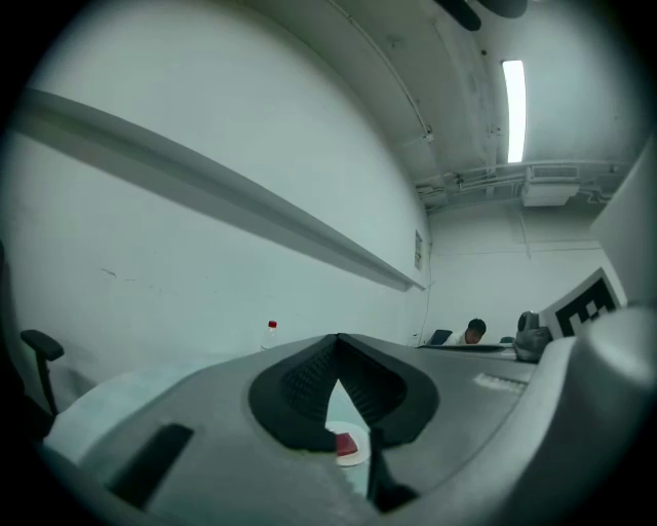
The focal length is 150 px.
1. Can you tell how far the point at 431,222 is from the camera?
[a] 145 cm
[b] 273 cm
b
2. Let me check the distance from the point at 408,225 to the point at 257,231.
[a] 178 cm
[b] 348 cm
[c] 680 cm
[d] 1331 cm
a
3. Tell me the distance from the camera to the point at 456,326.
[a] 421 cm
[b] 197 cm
b
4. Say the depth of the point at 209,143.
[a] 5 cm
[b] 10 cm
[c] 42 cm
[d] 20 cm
c
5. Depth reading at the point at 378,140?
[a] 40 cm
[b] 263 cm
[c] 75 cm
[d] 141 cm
d
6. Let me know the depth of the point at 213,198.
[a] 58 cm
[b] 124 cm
a
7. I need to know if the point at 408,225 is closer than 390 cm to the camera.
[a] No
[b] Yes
b
